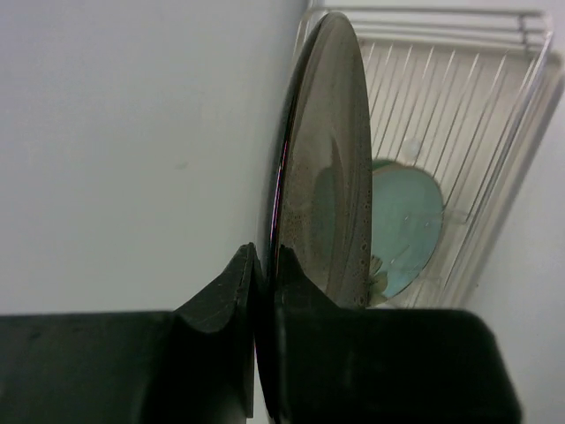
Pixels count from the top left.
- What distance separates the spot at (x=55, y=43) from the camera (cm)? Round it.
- 45 cm
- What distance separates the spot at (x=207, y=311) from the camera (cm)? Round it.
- 8 cm
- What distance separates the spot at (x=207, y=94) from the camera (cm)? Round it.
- 61 cm
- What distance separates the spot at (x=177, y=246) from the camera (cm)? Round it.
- 68 cm
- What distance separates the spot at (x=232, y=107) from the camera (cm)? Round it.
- 66 cm
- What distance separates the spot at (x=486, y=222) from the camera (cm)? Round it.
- 45 cm
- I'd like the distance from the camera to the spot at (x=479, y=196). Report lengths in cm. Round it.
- 46 cm
